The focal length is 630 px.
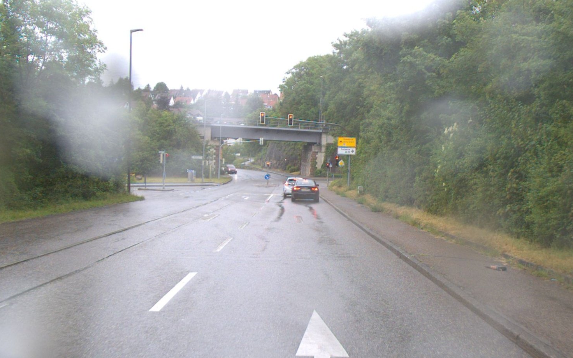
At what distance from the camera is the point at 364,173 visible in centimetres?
4625

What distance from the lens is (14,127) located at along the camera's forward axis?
2606cm

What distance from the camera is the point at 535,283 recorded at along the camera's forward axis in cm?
970

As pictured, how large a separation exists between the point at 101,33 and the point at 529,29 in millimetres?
19331

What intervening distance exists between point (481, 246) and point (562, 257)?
11.7 feet

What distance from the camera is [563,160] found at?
12.2 m

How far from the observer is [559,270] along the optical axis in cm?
1038

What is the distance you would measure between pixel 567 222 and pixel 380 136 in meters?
26.6

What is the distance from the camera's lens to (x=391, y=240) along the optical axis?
49.8 ft

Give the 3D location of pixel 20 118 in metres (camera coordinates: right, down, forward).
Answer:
(-10.98, -2.39, 26.51)

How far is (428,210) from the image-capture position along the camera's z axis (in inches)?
994

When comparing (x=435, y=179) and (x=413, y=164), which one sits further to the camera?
(x=413, y=164)

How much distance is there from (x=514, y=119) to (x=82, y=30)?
1637 cm

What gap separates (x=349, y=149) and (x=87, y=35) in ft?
111

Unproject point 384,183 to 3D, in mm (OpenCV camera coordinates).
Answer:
(5867, 260, 37509)

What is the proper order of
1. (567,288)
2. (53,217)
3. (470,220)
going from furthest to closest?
(53,217) → (470,220) → (567,288)

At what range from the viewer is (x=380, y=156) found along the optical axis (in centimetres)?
3811

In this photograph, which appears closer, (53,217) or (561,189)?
(561,189)

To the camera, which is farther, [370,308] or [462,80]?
[462,80]

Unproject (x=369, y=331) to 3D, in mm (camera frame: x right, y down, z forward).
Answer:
(859, 1490, 6419)

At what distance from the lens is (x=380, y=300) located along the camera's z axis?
811 centimetres

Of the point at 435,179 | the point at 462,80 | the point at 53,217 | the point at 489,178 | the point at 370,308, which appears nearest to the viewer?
the point at 370,308

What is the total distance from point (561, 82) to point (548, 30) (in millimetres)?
1963
